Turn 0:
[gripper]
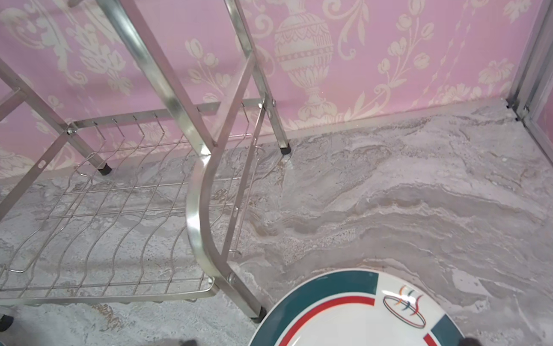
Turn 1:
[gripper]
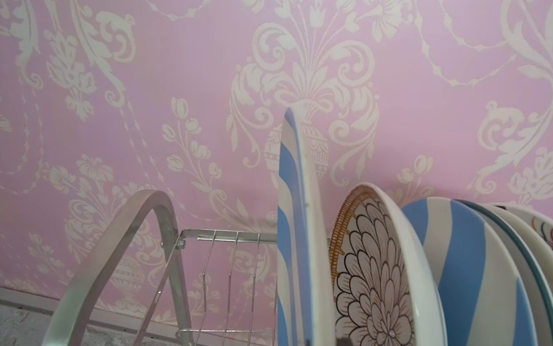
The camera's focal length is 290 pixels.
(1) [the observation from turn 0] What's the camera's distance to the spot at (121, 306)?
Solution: 35.9 centimetres
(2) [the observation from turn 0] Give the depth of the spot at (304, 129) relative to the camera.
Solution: 46.9 centimetres
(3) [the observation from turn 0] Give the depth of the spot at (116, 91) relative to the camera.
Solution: 49.0 centimetres
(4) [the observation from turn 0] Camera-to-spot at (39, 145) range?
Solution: 58.7 centimetres
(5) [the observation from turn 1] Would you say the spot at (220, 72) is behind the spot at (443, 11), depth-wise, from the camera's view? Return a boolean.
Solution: True
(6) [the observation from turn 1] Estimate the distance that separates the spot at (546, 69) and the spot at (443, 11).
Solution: 11.4 centimetres
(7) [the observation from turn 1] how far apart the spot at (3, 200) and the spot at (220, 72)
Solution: 44.1 centimetres
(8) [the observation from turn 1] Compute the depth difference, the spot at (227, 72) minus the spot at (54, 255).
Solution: -24.7 centimetres
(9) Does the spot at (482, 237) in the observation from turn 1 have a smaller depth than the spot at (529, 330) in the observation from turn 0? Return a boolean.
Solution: True
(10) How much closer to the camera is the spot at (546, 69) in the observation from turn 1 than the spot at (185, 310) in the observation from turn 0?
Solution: 9.0 centimetres
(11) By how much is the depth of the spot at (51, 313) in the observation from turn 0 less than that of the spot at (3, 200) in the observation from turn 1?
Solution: 15.6 centimetres
